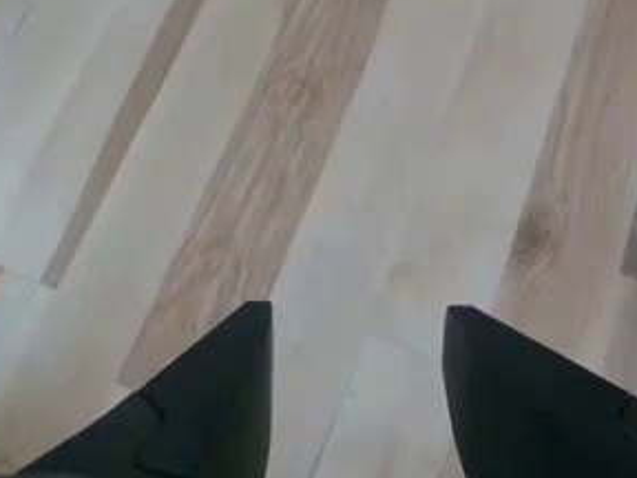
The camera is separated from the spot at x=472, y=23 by thirty-four centimetres.
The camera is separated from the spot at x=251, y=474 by nine centimetres.
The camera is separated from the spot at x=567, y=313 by twenty-nine centimetres.
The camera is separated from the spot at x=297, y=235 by thirty-one centimetres.
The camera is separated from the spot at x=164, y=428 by seven centimetres.
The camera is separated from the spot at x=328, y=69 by thirty-four centimetres.
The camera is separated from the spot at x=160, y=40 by thirty-five centimetres.
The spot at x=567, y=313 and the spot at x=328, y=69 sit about fifteen centimetres from each other.
